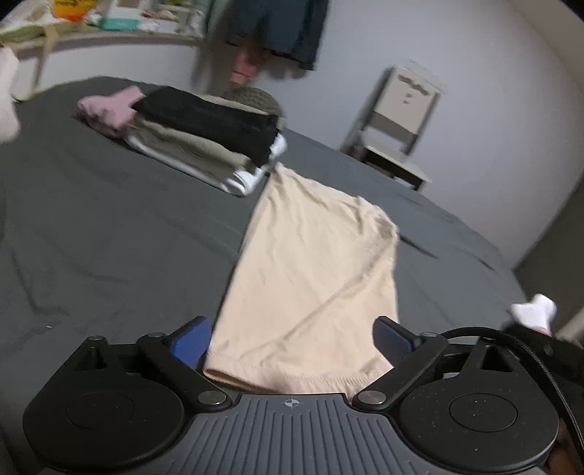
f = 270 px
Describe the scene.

A beige cloth lies spread out on a large dark grey surface, with a black gripper in front of it. Behind it are a stack of folded clothes and a small pinkish bundle. Dark clothing hangs against a pale wall at the back, and a pale chair-like object stands to the right.

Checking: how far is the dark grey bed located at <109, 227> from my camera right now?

Approximately 8.7 inches.

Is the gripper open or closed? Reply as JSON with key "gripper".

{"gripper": "open"}

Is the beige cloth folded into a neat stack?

No, it's spread out.

